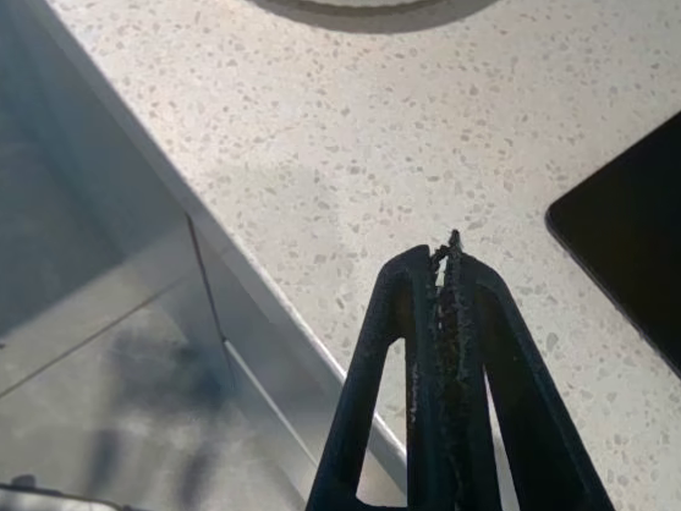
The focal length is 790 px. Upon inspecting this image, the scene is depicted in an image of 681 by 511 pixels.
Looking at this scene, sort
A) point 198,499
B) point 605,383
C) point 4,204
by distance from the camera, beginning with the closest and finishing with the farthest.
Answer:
1. point 605,383
2. point 198,499
3. point 4,204

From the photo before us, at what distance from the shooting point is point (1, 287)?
45.06 inches

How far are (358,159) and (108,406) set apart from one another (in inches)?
33.49

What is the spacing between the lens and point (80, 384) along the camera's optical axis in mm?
1079

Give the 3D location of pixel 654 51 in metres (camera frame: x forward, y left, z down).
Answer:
(0.350, -0.138, -0.089)

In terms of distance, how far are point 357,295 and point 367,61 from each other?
10.4 cm

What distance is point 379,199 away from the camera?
31.3cm

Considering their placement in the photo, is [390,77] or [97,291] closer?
[390,77]

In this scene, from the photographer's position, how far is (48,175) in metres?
1.23

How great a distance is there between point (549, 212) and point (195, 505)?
2.743 feet

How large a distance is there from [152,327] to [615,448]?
0.92 meters

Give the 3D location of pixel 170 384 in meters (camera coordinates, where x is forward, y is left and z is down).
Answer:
(1.085, 0.235, 0.179)

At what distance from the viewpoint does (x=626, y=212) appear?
0.32 m

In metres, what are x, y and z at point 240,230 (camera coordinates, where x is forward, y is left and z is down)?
(0.303, 0.038, -0.009)

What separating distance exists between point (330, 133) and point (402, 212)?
0.145 ft

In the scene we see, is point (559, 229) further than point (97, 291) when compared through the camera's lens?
No

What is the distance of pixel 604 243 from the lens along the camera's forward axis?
308mm

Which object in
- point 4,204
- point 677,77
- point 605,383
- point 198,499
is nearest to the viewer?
point 605,383

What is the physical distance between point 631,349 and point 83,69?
255 millimetres

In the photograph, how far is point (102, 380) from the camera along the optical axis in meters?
1.08

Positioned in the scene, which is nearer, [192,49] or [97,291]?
[192,49]

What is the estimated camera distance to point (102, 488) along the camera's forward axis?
102.1 centimetres

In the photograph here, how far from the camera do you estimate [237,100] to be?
1.072 feet
